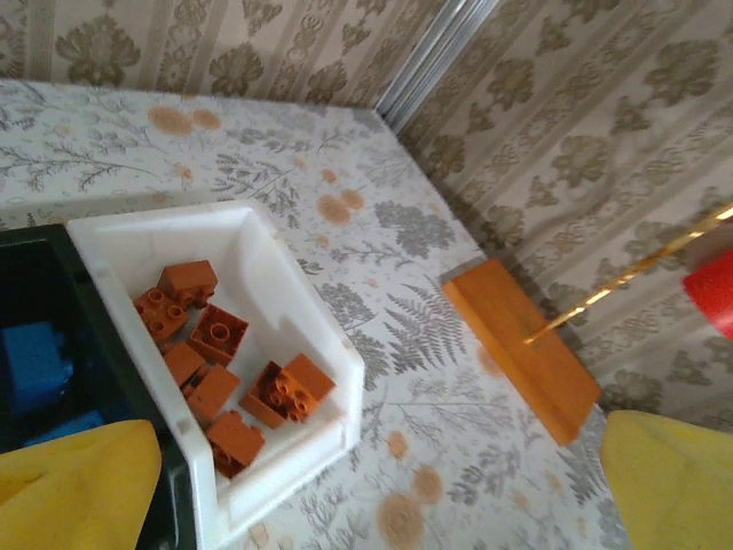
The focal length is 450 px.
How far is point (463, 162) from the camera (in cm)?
67.6
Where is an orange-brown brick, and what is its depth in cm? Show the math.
Position in the image: (164, 317)
Endpoints: (146, 291), (175, 334)
Apparent size = sqrt((175 - 146)^2 + (334 - 291)^2) = 52 px
Actual size: about 3.3 cm
Depth = focal length * actual size / apparent size = 450 * 3.3 / 52 = 28.6 cm
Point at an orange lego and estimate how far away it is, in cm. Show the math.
Position in the image: (189, 283)
Endpoints: (157, 284), (215, 284)
Apparent size = 215 - 157 = 58 px
Actual size: about 3.8 cm
Depth = focal length * actual size / apparent size = 450 * 3.8 / 58 = 29.5 cm
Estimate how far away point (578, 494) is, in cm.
44.2
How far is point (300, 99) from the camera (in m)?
0.60
